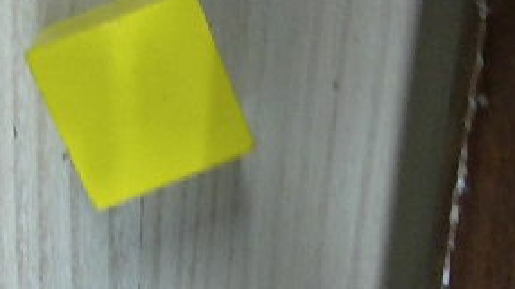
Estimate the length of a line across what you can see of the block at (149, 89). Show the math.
Physical size: about 4.8 cm
Edge pixels: (57, 126), (220, 61)
Size in the image = sqrt((220 - 57)^2 + (126 - 61)^2) = 175 px
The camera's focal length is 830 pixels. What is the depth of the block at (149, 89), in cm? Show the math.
Distance = focal length * physical size / size in the image = 830 * 4.8 / 175 = 22.8 cm
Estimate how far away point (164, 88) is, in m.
0.227
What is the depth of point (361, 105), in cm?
28.6
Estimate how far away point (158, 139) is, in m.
0.231
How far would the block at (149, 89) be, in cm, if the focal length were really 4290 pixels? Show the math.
Distance = focal length * physical size / size in the image = 4290 * 4.8 / 175 = 117.7 cm
